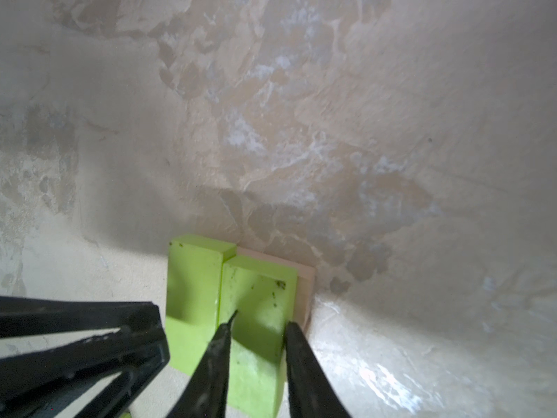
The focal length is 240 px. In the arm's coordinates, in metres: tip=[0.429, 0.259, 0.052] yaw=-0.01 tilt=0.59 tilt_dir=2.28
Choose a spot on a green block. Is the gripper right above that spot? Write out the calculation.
Green block: at (198, 254)
Spot straight below the gripper: (257, 338)
Error right in the image ≈ -0.028 m
Error up in the image ≈ 0.030 m
Image right, in the arm's axes = (cos(yaw), sin(yaw)) = (cos(-0.01), sin(-0.01)) = (1.000, -0.010)
Image up, in the arm's axes = (-sin(yaw), cos(yaw)) = (0.010, 1.000)
Move = error right × image right + error up × image up = -0.028 × (1.000, -0.010) + 0.030 × (0.010, 1.000) = (-0.028, 0.030) m
Target = tip + move = (0.429, 0.259) + (-0.028, 0.030) = (0.401, 0.289) m
Distance to move = √((-0.028)² + 0.030²) = 0.041 m
Lined up (within 0.02 m)? 0.041 ≥ 0.02, so no
